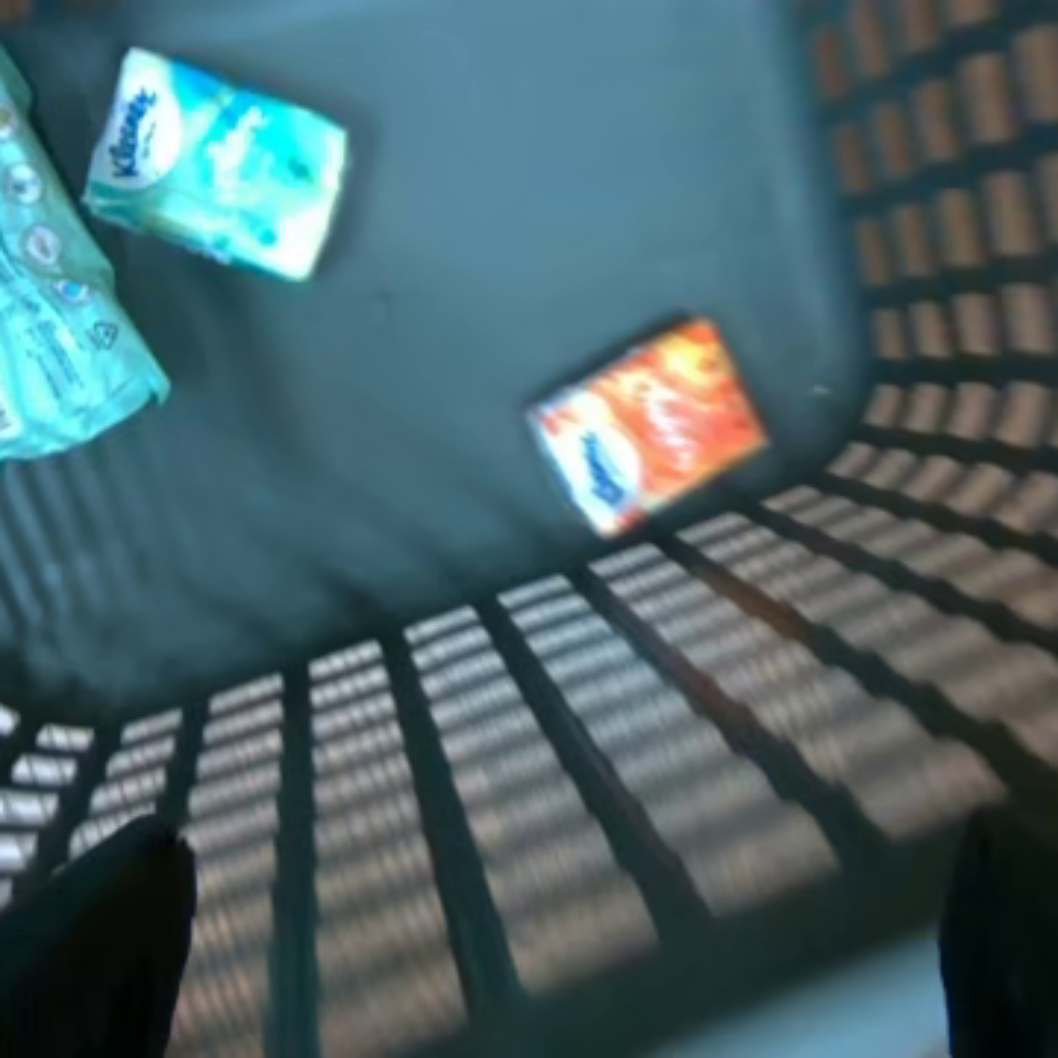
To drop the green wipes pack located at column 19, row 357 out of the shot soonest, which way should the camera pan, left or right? Right.
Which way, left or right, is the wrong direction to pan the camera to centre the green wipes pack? Right.
